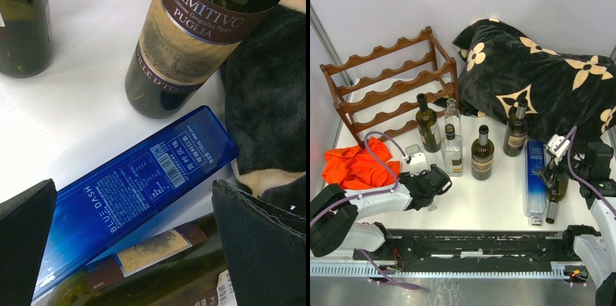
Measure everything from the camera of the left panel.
Which way should I jog the tool to line it up with the green wine bottle @ <166, 268>, left or right?
Answer:
Right.
Report fingertip-to-flat blue bottle @ <135, 185> range. (in inches)
Answer:
3.1 inches.
